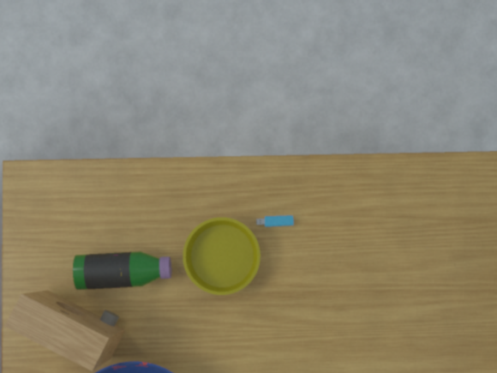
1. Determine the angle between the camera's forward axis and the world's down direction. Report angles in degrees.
6°
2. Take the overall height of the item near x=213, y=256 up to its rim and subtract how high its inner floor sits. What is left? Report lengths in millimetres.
25 millimetres
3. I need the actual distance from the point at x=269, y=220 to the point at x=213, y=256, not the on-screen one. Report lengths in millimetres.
93 millimetres
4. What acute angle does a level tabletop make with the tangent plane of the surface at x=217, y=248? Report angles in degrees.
0°
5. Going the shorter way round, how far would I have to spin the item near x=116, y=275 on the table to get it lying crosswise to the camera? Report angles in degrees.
3°
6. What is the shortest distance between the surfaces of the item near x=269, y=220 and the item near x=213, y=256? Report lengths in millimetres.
16 millimetres
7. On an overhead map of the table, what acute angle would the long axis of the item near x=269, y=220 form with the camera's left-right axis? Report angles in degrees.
2°
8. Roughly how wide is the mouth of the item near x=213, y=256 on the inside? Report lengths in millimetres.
98 millimetres
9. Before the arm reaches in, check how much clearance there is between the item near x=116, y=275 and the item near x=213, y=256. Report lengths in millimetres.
19 millimetres
